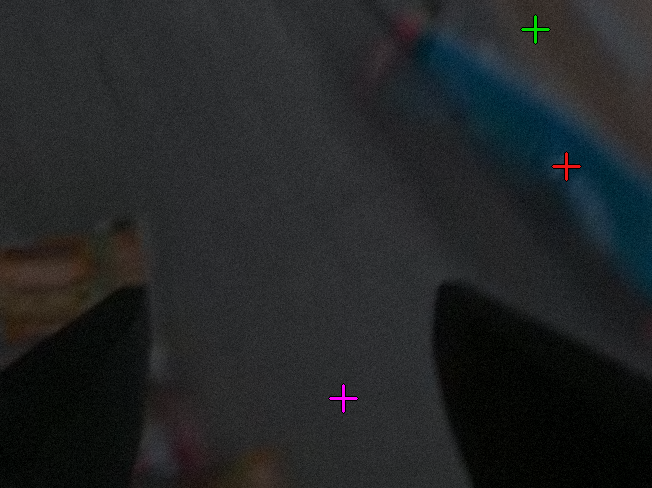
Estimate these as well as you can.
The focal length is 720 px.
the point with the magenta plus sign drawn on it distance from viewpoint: 233 mm.
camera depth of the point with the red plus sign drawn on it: 240 mm.
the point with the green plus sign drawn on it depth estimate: 256 mm.
